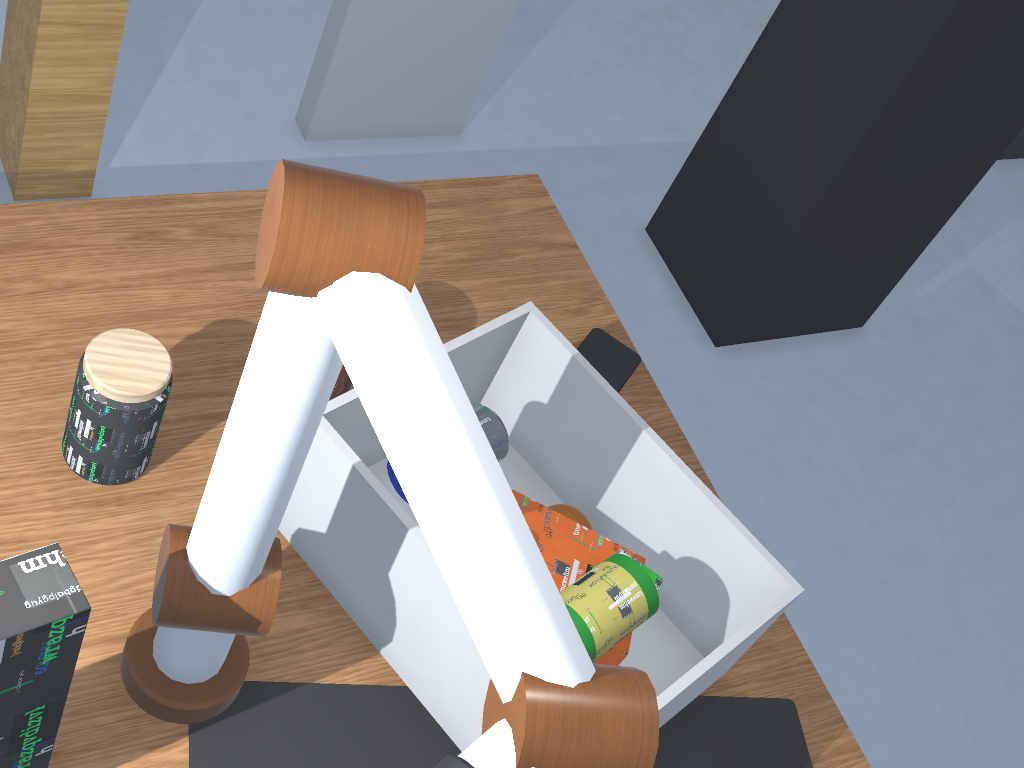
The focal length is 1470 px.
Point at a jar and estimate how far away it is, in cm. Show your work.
Position in the image: (117, 406)
Edges: (72, 395), (161, 417)
Size in pixels = sqrt((161 - 72)^2 + (417 - 395)^2) = 92 px
Physical size ≈ 8.1 cm
Distance = focal length * physical size / size in pixels = 1470 * 8.1 / 92 = 129.4 cm
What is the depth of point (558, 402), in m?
1.530
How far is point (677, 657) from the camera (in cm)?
151.0
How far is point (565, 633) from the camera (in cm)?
92.5
